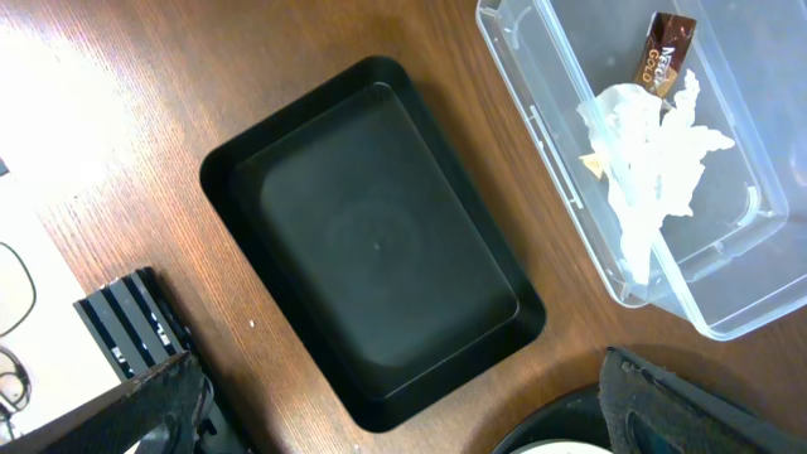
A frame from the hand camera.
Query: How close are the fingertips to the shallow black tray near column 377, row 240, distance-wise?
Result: Around 10.8 inches, I'd say.
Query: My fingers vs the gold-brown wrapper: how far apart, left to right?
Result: 9.1 inches to the right to line up with the gold-brown wrapper.
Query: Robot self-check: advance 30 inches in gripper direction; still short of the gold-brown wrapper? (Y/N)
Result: N
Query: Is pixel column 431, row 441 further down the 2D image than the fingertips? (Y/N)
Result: Y.
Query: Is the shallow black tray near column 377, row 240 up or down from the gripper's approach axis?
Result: In the gripper frame, the vertical direction toward the shallow black tray near column 377, row 240 is down.
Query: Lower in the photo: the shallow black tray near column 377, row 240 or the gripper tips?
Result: In the photo, the gripper tips appear lower than the shallow black tray near column 377, row 240.
